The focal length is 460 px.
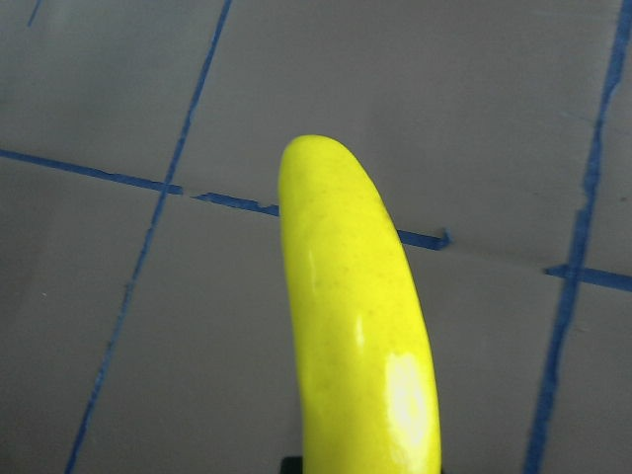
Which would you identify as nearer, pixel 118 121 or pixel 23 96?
pixel 118 121

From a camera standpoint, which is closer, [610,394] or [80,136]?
[610,394]

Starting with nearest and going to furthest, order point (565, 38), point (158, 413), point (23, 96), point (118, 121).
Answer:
point (565, 38) → point (158, 413) → point (118, 121) → point (23, 96)

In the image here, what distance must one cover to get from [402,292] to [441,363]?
226 millimetres

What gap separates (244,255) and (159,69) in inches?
10.97

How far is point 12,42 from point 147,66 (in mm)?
334

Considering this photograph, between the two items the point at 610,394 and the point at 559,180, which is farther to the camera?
the point at 559,180

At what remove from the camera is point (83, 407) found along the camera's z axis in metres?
0.473

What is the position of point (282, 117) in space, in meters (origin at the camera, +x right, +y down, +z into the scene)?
(-0.034, -0.118, 0.456)

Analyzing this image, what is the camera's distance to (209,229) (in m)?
0.460

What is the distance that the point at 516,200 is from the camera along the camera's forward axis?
0.343 m

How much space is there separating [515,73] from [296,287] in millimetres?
315

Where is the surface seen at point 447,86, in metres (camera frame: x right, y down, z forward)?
(0.111, -0.127, 0.389)

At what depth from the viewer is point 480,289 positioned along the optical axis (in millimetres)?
338

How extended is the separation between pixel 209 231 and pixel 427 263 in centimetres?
22.0

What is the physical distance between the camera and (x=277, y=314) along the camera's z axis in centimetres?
40.4

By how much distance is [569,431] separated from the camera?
0.964 ft

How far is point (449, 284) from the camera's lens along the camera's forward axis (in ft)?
1.142

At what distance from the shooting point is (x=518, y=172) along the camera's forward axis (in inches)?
13.66

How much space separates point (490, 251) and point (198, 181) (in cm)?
29.9

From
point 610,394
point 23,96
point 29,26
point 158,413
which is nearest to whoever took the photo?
point 610,394

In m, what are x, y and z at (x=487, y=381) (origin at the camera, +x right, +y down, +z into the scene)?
(0.120, 0.103, 0.321)

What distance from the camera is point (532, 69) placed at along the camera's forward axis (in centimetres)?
36.2
